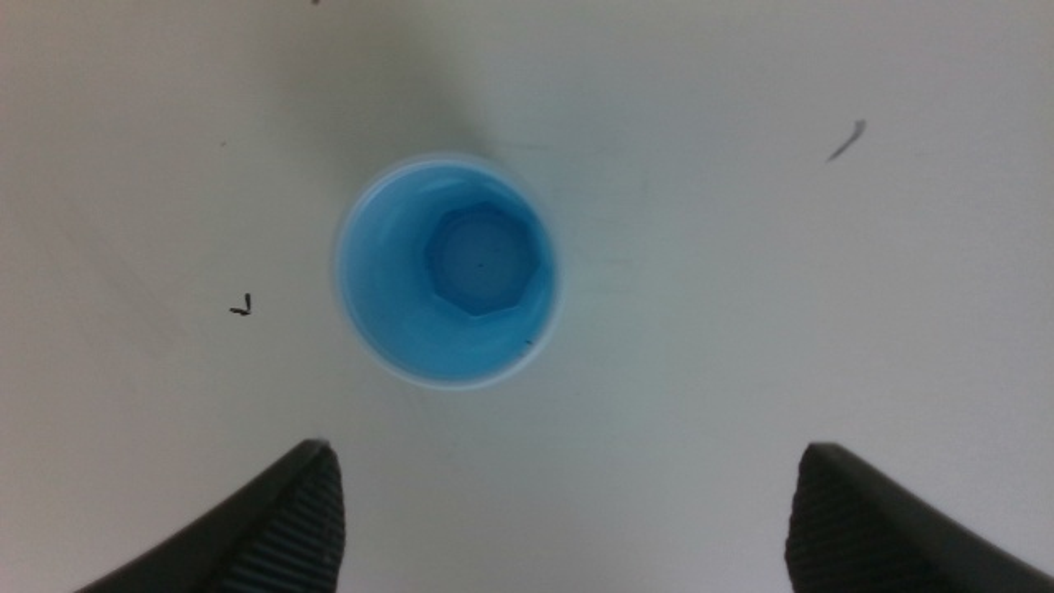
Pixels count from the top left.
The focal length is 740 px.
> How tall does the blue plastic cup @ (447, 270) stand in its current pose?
Around 7.5cm
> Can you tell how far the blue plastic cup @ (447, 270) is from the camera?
Around 29.4cm
